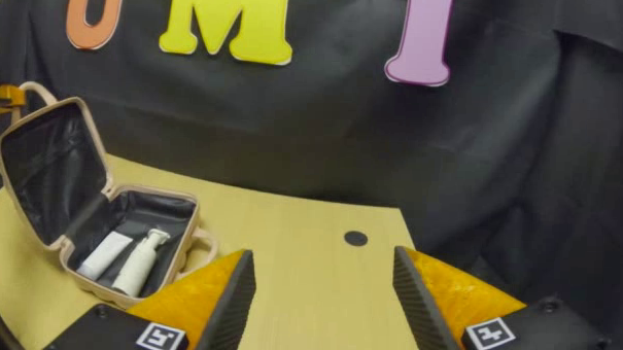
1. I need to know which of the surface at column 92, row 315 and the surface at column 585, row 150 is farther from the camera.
surface at column 585, row 150
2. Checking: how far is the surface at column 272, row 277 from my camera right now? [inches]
24.9
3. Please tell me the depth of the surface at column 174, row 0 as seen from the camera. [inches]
27.1
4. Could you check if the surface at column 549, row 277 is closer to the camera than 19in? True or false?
false
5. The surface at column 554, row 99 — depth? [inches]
30.7
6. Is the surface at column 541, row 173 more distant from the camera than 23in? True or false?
true
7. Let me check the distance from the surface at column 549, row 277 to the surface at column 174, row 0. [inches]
53.2
